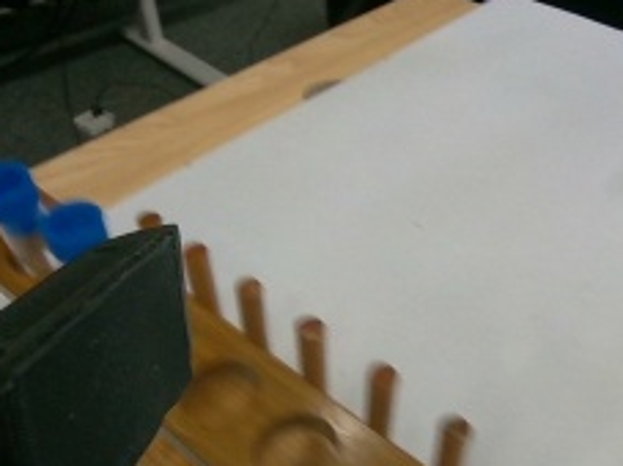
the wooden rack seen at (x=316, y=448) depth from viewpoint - 16.4 cm
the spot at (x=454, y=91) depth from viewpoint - 45.6 cm
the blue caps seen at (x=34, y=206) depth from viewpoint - 19.8 cm
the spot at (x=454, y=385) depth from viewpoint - 26.9 cm
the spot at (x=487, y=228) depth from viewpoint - 34.2 cm
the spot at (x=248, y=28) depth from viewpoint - 193.8 cm
